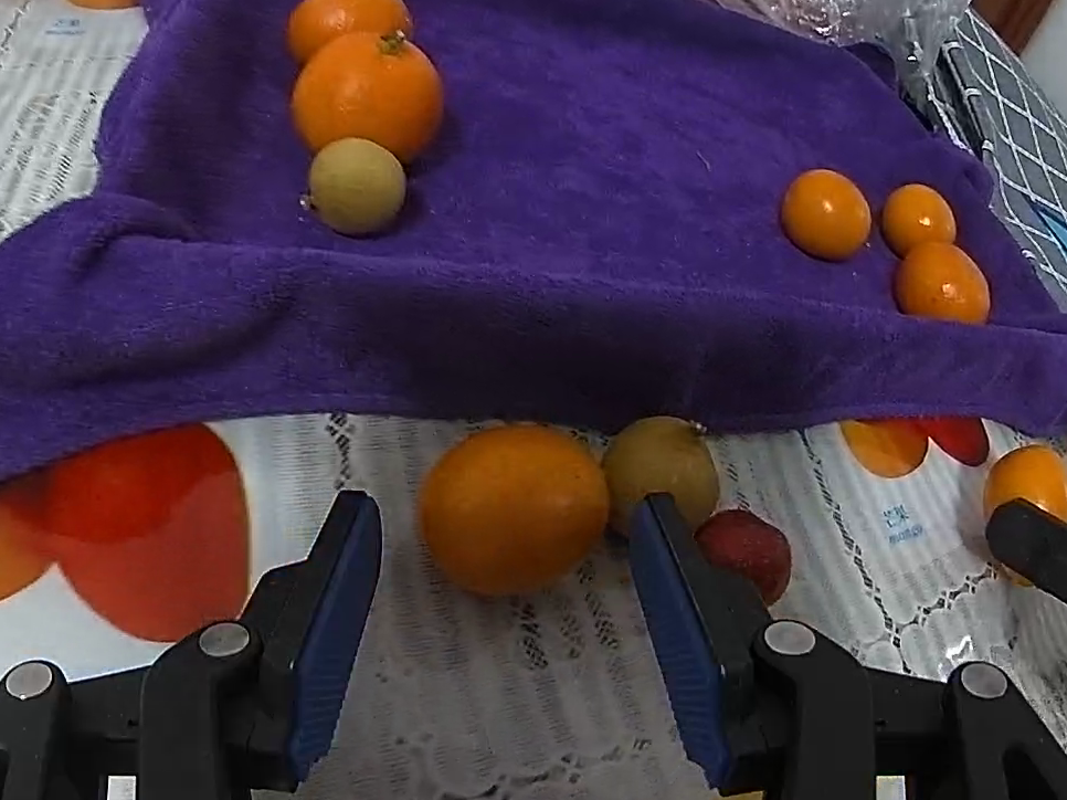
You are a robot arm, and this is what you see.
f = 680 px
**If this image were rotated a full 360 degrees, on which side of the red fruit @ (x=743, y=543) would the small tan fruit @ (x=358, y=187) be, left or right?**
left

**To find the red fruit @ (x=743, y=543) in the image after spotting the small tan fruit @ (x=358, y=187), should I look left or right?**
right

